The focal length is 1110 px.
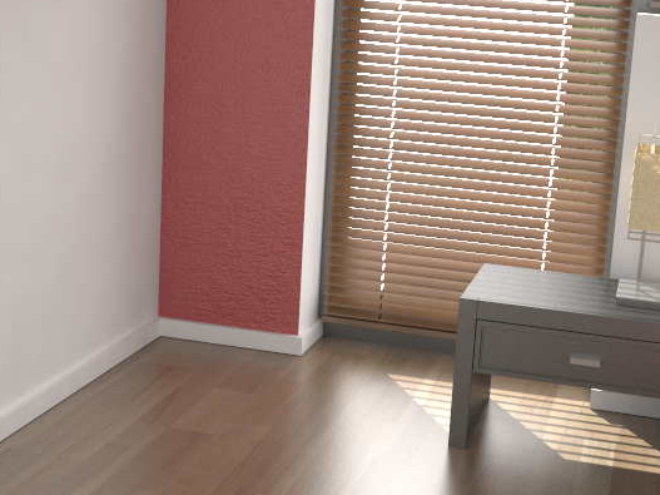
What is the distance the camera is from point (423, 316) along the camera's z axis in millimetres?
3770

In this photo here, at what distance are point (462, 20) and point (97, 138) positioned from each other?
3.92ft

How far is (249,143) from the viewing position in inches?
143

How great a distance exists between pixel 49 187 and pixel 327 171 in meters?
1.02

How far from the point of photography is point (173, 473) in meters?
2.87

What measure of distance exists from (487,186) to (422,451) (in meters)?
0.99

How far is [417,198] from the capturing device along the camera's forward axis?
3704 millimetres

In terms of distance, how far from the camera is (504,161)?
3568 millimetres

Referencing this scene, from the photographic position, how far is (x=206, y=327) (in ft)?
12.5

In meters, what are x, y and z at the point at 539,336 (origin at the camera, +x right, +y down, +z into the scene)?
(0.56, 0.24, 2.94)

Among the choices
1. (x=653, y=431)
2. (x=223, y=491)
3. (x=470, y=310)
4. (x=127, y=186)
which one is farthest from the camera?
(x=127, y=186)

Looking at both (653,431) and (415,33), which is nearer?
(653,431)

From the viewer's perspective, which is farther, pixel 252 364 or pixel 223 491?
pixel 252 364

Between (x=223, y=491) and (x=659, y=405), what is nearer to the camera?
(x=223, y=491)

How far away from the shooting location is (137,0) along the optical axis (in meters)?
3.43

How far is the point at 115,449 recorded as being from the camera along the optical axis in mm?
2996

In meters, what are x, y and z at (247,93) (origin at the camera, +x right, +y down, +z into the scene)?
(-0.26, -0.50, 3.61)

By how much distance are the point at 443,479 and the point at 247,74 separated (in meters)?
1.47

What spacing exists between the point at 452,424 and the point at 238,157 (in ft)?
3.85

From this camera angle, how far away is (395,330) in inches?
150

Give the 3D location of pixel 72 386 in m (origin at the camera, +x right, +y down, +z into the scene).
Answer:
(-0.74, 0.40, 3.34)

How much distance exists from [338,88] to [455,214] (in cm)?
57

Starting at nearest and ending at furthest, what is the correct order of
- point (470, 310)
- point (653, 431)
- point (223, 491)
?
point (223, 491) → point (470, 310) → point (653, 431)
